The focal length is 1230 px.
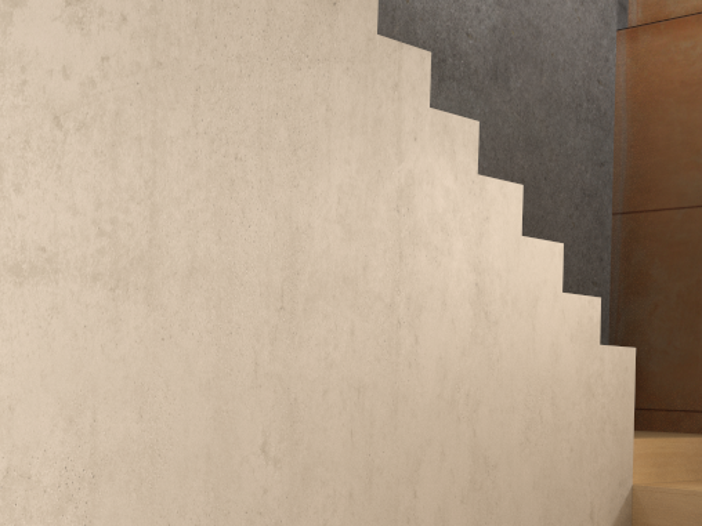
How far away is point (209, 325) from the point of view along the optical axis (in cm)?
333

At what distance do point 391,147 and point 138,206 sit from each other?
3.19 ft

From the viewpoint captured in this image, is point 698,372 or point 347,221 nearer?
point 347,221

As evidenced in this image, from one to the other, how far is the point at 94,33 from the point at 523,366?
6.33 feet

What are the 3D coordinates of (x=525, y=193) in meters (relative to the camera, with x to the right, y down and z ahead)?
(0.80, -0.32, 5.63)

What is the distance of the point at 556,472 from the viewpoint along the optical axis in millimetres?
4388

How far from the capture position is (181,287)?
327 centimetres

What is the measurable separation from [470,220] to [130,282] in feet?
4.48

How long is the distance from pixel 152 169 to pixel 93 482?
818 mm

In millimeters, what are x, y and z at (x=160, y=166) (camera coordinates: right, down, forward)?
(-494, -250, 3246)

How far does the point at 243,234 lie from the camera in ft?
11.2

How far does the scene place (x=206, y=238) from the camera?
3.34 metres

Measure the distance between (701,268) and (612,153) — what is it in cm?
79

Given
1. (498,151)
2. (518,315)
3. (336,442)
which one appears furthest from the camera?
(498,151)

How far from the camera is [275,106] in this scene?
3.53 m

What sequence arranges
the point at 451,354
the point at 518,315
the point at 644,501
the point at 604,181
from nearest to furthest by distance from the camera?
the point at 451,354, the point at 518,315, the point at 644,501, the point at 604,181

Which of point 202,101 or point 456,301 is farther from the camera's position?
point 456,301

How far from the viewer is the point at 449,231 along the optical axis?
4037mm

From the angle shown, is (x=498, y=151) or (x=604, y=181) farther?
(x=604, y=181)

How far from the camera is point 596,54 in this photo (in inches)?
239

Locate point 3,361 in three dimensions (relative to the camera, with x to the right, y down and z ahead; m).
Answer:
(-0.81, 0.23, 2.90)

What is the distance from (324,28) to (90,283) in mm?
1114

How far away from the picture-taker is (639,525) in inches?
185
